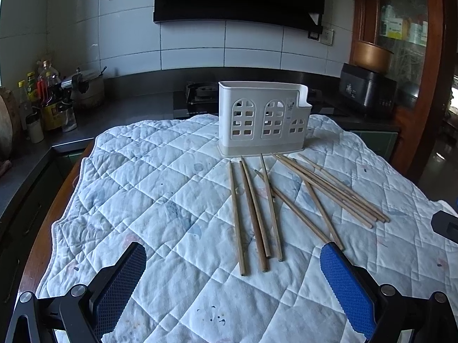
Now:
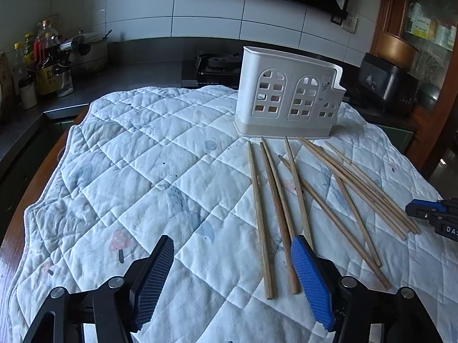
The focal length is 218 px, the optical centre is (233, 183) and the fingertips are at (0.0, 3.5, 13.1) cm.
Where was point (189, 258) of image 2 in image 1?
[182, 250]
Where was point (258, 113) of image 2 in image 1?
[236, 136]
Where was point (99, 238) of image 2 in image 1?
[115, 241]
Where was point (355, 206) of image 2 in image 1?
[321, 204]
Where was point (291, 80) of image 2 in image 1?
[260, 106]
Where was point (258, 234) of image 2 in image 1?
[235, 230]
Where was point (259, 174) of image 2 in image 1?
[238, 186]
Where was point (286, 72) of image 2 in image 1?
[254, 100]
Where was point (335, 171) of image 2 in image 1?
[304, 178]
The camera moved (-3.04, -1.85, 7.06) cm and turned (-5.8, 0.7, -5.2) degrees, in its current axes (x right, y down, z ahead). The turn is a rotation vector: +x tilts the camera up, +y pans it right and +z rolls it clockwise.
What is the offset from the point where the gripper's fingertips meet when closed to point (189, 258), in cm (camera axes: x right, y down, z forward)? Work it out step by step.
Same point in image 1: (182, 250)
Lens distortion: small
With the camera's turn undone = (182, 250) rotated by (5.8, -0.7, 5.2) degrees = (176, 222)
Parallax in y = 222 − 258 = -36 px
Pixels from centre = 222 − 183 = 39 px
Depth = (focal length × move down − pixels from centre × move ahead) ÷ parallax = (218 × (-1.85) − 39 × 7.06) ÷ (-36) = (-403.3 − 275.34) ÷ (-36) = -678.64 ÷ (-36) = 18.9 cm
Right of the camera ≈ -4.0 cm
Down from the camera ≈ 6.9 cm
From the fingertips = (right, down, depth) − fingertips = (-4.0, 6.9, 18.9) − (0.0, 3.5, 13.1) = (-4.0, 3.4, 5.8) cm
Would closing now pinch that exact spot? no
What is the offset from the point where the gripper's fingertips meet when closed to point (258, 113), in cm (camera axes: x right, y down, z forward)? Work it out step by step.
Same point in image 1: (236, 136)
Lens distortion: too large to triangulate
Depth ≈ 33.4 cm
Right of the camera ≈ 4.1 cm
Down from the camera ≈ -11.2 cm
From the fingertips = (right, down, depth) − fingertips = (4.1, -11.2, 33.4) − (0.0, 3.5, 13.1) = (4.1, -14.7, 20.3) cm
Would closing now pinch that exact spot? no
